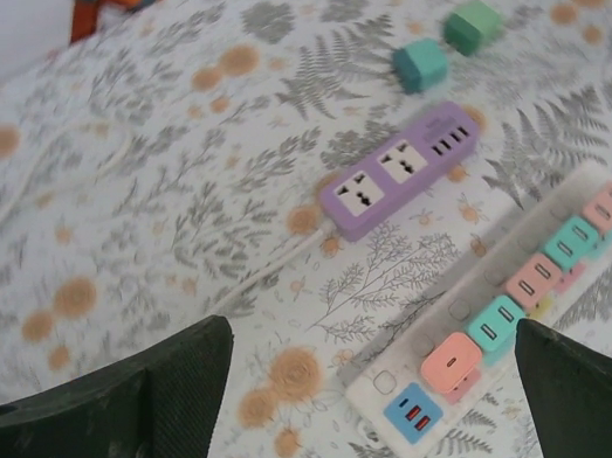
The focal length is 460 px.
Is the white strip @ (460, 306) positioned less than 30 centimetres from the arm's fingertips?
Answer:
Yep.
